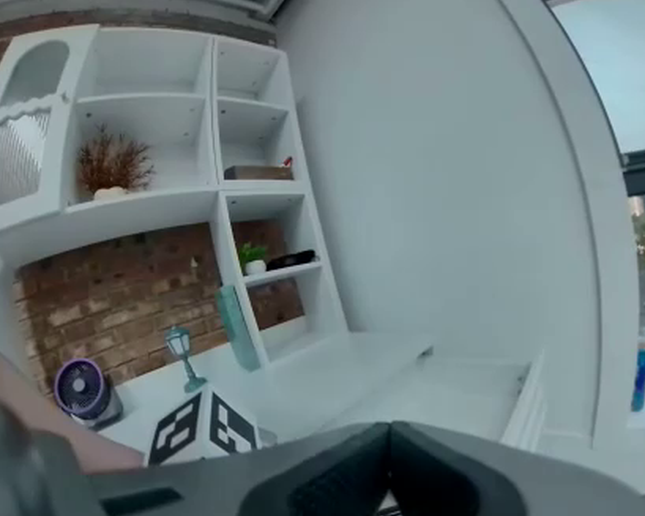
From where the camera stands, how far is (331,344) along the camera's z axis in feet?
2.275

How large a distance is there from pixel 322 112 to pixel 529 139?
2.505 feet

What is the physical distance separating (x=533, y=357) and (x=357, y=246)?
2.223 ft

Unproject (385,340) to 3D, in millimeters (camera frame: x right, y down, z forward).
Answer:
(164, 221, 598)

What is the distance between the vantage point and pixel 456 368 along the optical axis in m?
0.419

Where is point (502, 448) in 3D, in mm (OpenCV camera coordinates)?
(60, 68, 51)

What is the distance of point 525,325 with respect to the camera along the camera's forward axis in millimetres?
442

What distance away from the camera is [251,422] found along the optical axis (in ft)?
0.595

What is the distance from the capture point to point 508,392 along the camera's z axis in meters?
0.319

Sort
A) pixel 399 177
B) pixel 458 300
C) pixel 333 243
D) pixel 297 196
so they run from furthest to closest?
pixel 333 243, pixel 297 196, pixel 399 177, pixel 458 300

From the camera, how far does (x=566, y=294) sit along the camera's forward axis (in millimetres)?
362

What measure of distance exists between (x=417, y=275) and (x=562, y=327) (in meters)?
0.440

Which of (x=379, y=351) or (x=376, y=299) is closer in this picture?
(x=379, y=351)

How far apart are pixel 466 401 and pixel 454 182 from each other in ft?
1.817

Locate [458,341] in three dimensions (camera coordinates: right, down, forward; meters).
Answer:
(0.397, 0.246, 0.598)

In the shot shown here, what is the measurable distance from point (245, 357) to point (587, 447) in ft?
3.396

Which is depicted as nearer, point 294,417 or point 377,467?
point 377,467

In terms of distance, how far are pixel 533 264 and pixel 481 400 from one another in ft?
1.155

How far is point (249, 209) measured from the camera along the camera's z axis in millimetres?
818

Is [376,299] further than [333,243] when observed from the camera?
No

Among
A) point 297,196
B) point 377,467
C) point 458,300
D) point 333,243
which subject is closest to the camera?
point 377,467

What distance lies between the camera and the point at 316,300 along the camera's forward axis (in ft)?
2.832

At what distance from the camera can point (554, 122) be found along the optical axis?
35.6 cm
